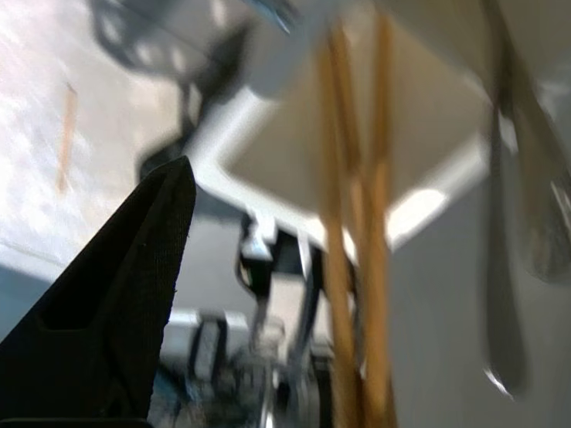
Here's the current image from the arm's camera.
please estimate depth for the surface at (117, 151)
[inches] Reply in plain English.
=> The distance from the camera to the surface at (117, 151) is 36.7 inches.
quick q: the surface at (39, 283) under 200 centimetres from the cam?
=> Yes.
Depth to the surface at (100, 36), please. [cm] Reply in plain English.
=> Measured from the camera, the surface at (100, 36) is 78.1 centimetres away.
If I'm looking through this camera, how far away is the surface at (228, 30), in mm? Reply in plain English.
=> The camera sees the surface at (228, 30) at a depth of 761 millimetres.
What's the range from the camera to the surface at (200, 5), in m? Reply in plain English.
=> The surface at (200, 5) appears at a camera distance of 0.737 metres.
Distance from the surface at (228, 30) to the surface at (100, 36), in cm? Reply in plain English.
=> In the real scene, the surface at (100, 36) and the surface at (228, 30) are separated by 19.0 centimetres, point to point.
